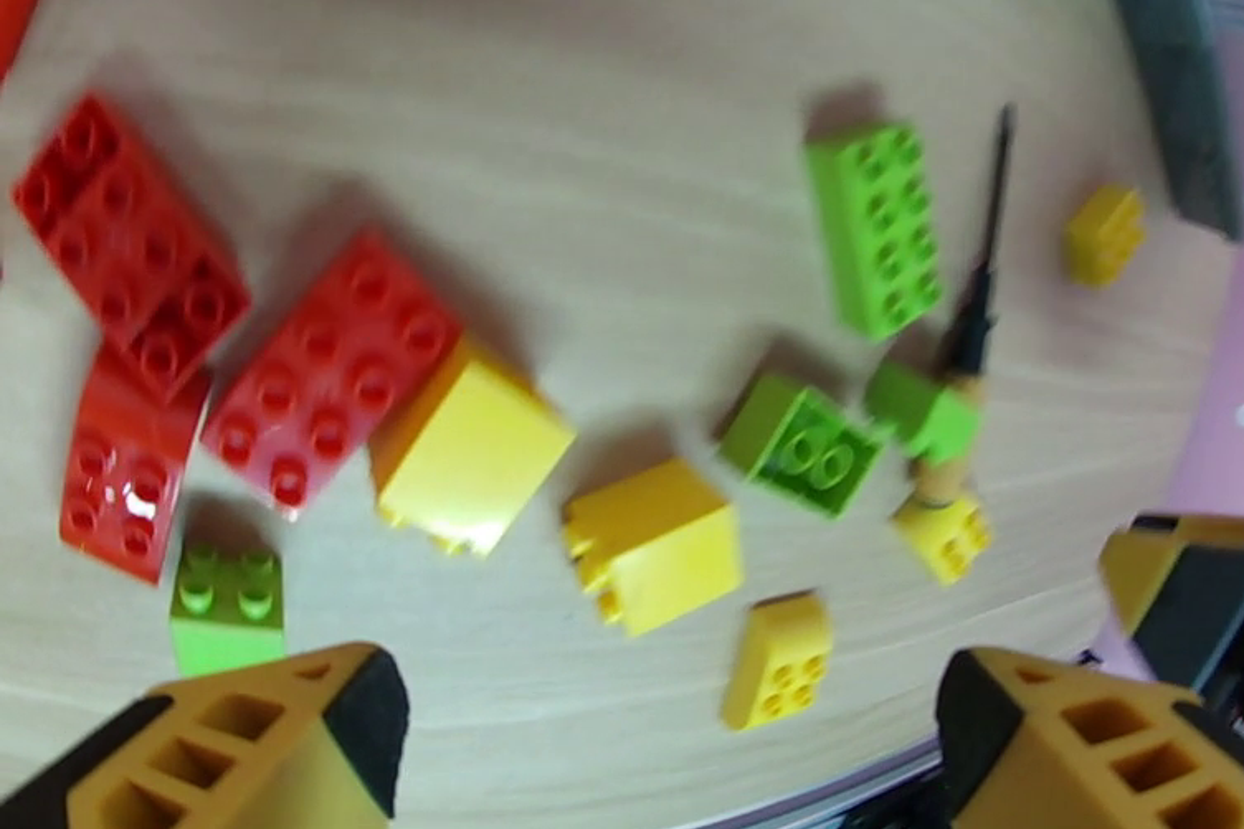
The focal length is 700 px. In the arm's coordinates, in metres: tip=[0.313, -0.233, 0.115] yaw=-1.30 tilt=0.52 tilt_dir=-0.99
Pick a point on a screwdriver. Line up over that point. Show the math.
Screwdriver: at (942, 481)
Spot straight below the gripper: (515, 470)
Gap right in the image ≈ 0.167 m
Gap up in the image ≈ -0.056 m
Image right, in the arm's axes = (cos(yaw), sin(yaw)) = (cos(-1.30), sin(-1.30)) = (0.267, -0.964)
Image up, in the arm's axes = (-sin(yaw), cos(yaw)) = (0.964, 0.267)
Move = gap right * image right + gap up * image up = 0.167 * (0.267, -0.964) + (-0.056) * (0.964, 0.267) = (-0.009, -0.176) m
Goal = tip + move = (0.313, -0.233) + (-0.009, -0.176) = (0.304, -0.409) m
Length of the move = sqrt((-0.009)^2 + (-0.176)^2) = 0.176 m
Lined up to begin with (within 0.02 m)? 0.176 >= 0.02, so no
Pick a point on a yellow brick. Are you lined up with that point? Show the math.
Yellow brick: at (787, 644)
Spot straight below the gripper: (515, 470)
Gap right in the image ≈ 0.100 m
Gap up in the image ≈ -0.111 m
Image right, in the arm's axes = (cos(yaw), sin(yaw)) = (cos(-1.30), sin(-1.30)) = (0.267, -0.964)
Image up, in the arm's axes = (-sin(yaw), cos(yaw)) = (0.964, 0.267)
Move = gap right * image right + gap up * image up = 0.100 * (0.267, -0.964) + (-0.111) * (0.964, 0.267) = (-0.080, -0.126) m
Goal = tip + move = (0.313, -0.233) + (-0.080, -0.126) = (0.233, -0.359) m
Length of the move = sqrt((-0.080)^2 + (-0.126)^2) = 0.149 m
Lined up (within 0.02 m)? 0.149 >= 0.02, so no
